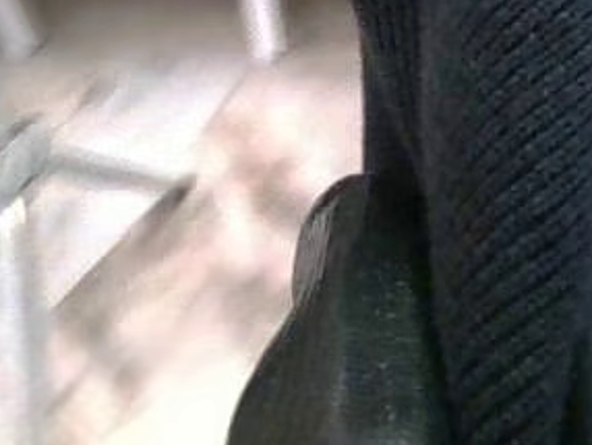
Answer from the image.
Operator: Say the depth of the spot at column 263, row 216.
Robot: 103.2 cm
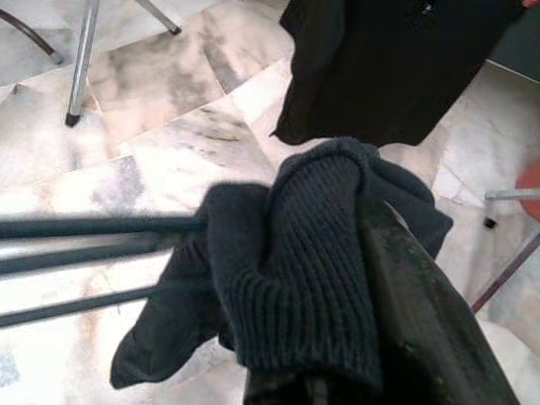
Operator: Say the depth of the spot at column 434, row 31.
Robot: 59.4 cm
